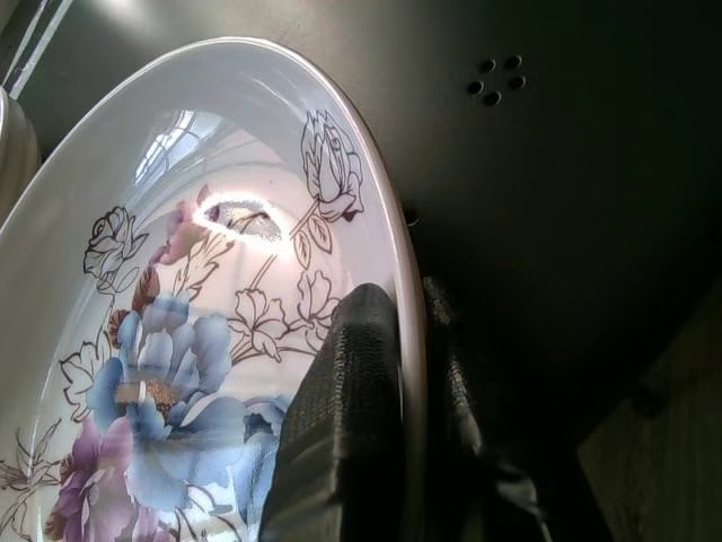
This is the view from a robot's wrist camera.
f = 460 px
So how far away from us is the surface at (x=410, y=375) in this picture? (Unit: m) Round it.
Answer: Roughly 0.07 metres from the viewpoint.
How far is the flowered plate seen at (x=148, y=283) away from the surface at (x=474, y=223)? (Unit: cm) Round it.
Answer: About 12 centimetres, straight-line.
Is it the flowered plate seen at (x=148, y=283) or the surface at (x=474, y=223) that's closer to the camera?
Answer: The nearer one is the surface at (x=474, y=223).
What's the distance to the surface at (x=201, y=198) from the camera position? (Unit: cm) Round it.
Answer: The surface at (x=201, y=198) sits about 16 centimetres away.
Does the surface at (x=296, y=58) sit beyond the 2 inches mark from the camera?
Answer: yes
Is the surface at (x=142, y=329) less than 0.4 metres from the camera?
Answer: yes
